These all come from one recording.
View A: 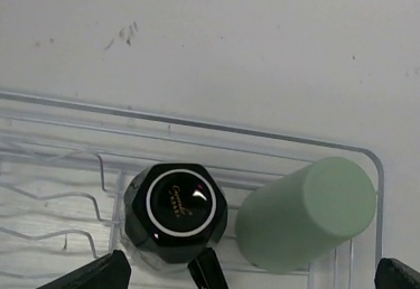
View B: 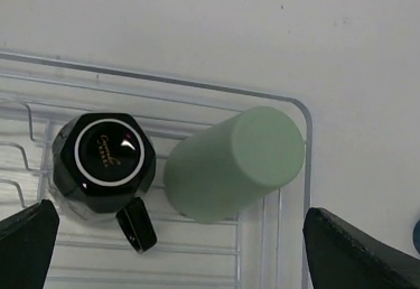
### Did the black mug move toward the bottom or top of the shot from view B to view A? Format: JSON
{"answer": "bottom"}

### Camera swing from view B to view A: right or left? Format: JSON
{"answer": "left"}

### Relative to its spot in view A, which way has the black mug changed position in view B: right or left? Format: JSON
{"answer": "left"}

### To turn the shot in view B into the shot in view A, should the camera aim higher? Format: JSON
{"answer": "yes"}

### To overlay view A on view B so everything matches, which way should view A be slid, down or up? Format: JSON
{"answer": "up"}

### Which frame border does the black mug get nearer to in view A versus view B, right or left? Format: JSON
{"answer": "right"}

